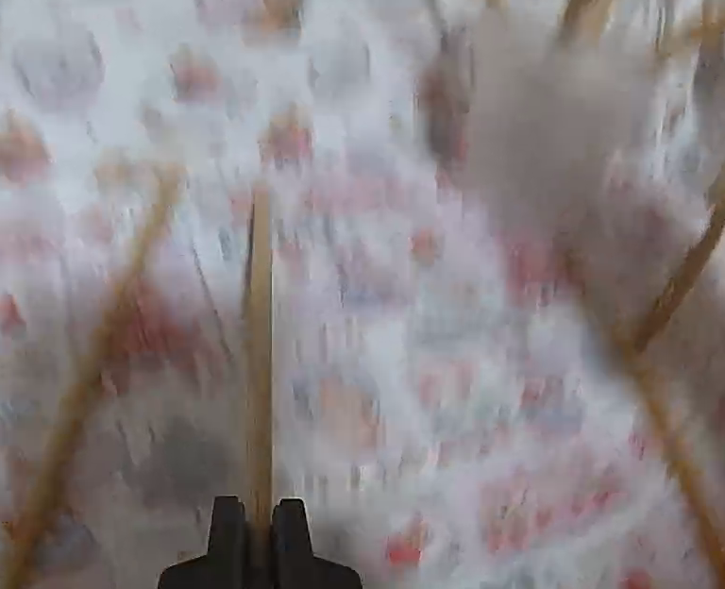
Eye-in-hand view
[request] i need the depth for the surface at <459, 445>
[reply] 7.3 in.
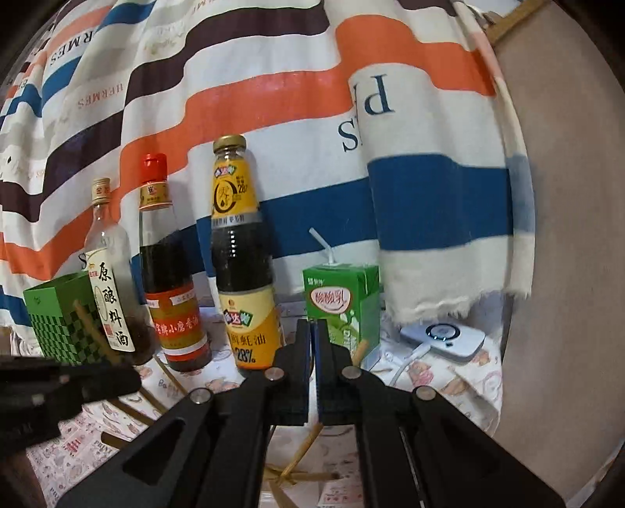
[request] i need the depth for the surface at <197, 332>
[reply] 9.8 in.
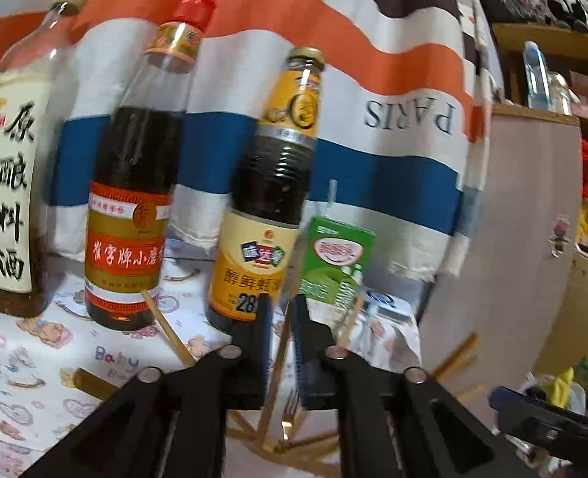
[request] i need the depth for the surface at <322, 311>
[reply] 10.2 in.
